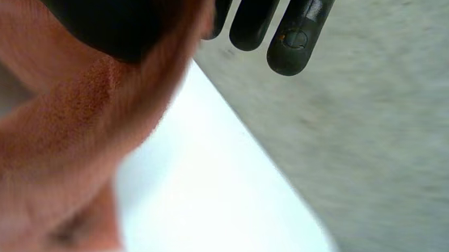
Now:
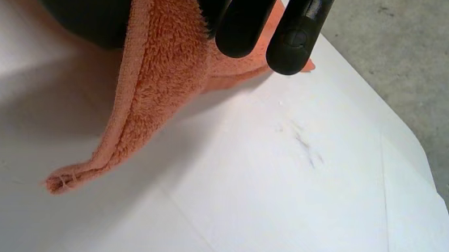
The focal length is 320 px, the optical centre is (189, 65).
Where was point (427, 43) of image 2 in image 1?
[340, 157]
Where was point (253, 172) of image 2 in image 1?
out of view
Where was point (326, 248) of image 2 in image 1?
out of view
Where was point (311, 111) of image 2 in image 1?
[199, 248]
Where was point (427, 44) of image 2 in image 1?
[340, 158]
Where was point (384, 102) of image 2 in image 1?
[304, 206]
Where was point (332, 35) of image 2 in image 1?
[261, 138]
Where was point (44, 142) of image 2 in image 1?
out of view
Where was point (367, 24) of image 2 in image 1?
[291, 133]
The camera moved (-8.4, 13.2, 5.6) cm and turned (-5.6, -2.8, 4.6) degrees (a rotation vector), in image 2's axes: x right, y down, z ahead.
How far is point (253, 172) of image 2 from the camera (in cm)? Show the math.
In image 1: out of view, so can't triangulate
Depth ≈ 22.1 cm
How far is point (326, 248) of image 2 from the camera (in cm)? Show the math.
In image 1: out of view, so can't triangulate
Depth ≈ 21.9 cm
